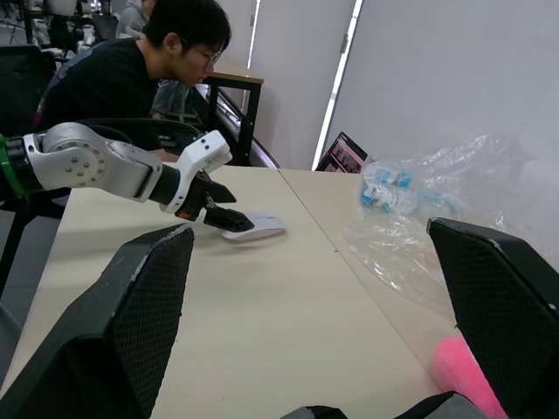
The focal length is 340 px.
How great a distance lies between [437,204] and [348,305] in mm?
365

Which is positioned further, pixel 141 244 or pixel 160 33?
pixel 160 33

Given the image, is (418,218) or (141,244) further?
(418,218)

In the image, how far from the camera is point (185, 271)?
0.098 metres

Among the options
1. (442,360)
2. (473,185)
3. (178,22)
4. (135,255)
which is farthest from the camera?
(178,22)

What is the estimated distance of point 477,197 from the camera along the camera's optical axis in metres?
0.700

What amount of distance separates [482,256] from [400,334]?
0.383 m

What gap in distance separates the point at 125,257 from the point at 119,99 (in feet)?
3.098

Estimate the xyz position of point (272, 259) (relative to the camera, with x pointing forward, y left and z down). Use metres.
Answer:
(0.492, 0.011, 0.073)

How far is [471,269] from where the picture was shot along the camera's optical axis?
0.270 feet

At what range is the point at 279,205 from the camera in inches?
25.34

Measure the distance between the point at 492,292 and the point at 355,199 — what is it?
2.220ft

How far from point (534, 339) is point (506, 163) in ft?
2.402

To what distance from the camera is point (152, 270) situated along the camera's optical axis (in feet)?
0.237

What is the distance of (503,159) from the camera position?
0.664 metres

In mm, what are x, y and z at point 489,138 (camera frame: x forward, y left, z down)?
(686, -419, -142)

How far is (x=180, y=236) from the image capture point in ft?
0.303

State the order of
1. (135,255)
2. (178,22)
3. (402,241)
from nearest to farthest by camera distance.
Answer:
(135,255)
(402,241)
(178,22)

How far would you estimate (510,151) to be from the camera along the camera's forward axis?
0.660 m

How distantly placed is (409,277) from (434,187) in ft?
0.953

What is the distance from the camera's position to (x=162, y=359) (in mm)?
76

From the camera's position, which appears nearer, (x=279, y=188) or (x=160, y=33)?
(x=279, y=188)

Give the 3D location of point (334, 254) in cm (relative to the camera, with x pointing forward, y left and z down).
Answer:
(54.2, -8.5, 7.2)
